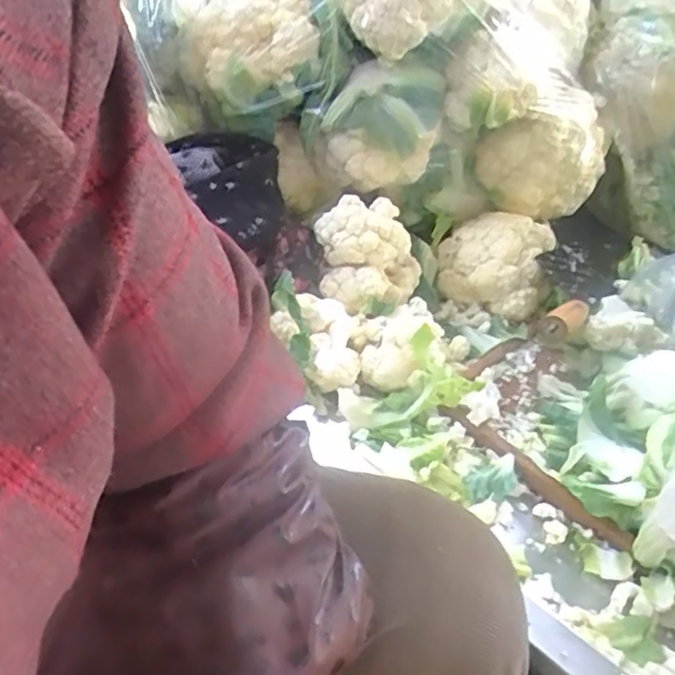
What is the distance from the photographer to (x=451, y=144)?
2.274 ft

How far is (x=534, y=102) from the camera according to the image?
24.39 inches

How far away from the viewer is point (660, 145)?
26.07 inches

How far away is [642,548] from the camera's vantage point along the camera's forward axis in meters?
0.53

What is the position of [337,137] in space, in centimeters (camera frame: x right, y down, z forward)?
(0.0, -21.0, 69.2)

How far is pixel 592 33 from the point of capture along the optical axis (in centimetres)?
63.5

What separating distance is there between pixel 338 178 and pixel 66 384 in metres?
0.58

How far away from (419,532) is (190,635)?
13.8cm

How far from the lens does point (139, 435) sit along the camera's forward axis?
0.909ft

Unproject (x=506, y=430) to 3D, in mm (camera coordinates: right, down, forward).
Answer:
(162, 89, 632)

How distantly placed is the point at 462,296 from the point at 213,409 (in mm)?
500

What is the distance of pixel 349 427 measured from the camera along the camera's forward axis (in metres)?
0.62

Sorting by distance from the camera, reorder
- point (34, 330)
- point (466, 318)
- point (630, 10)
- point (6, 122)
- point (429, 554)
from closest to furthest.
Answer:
1. point (6, 122)
2. point (34, 330)
3. point (429, 554)
4. point (630, 10)
5. point (466, 318)

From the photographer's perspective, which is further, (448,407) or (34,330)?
(448,407)

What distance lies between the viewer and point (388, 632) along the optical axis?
0.34 meters

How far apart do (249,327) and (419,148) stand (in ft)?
1.40

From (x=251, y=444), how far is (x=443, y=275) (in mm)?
489

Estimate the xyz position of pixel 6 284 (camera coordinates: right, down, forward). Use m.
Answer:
(-0.086, -0.014, 0.172)

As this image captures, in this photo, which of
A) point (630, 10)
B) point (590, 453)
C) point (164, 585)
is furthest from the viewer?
point (590, 453)

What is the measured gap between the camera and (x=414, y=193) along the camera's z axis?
2.432ft

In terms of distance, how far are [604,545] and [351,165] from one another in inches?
17.49

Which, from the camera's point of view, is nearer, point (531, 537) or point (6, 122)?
point (6, 122)

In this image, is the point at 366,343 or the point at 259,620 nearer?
the point at 259,620
